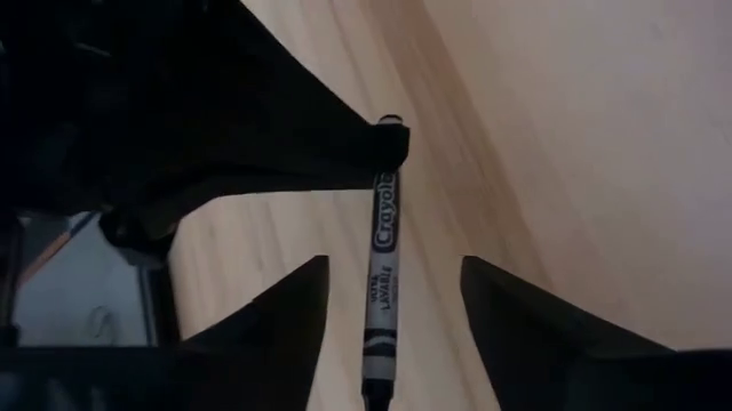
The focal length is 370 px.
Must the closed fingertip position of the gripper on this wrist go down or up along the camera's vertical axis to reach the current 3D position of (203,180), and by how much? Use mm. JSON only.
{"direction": "up", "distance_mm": 27}

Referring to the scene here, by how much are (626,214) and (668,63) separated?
5.6 centimetres

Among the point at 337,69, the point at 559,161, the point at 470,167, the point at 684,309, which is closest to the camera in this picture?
the point at 684,309

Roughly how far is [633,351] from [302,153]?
0.261ft

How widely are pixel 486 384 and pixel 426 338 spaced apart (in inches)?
1.26

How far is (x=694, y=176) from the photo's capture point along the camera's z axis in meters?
0.125

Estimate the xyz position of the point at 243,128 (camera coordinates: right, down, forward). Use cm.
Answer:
(-2.9, -1.9, 8.6)

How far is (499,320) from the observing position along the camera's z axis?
83mm

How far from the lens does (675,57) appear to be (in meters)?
0.130

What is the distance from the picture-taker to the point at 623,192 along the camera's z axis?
0.136 meters

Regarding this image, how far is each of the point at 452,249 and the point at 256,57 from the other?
0.385 ft

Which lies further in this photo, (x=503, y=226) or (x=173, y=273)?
(x=173, y=273)

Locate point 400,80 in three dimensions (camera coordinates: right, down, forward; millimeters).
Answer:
(17, -67, 193)

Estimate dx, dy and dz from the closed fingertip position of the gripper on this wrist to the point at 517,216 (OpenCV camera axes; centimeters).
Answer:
(5.3, -1.6, 4.6)

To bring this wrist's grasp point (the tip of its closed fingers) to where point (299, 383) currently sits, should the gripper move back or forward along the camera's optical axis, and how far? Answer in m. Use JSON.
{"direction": "back", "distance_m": 0.035}

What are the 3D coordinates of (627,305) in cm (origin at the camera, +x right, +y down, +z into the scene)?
(9.3, 3.5, 13.2)

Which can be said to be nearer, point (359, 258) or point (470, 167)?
point (470, 167)

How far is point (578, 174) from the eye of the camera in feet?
0.474

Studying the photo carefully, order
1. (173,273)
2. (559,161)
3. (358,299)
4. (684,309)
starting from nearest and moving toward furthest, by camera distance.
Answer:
(684,309)
(559,161)
(358,299)
(173,273)

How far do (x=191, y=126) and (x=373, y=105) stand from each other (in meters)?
0.132

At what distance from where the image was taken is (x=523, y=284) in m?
0.085

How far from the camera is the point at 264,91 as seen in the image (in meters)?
0.091

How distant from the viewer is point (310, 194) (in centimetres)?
22.2

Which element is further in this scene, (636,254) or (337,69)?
(337,69)

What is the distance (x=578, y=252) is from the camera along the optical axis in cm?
14.2

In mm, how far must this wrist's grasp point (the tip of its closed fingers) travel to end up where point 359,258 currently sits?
91
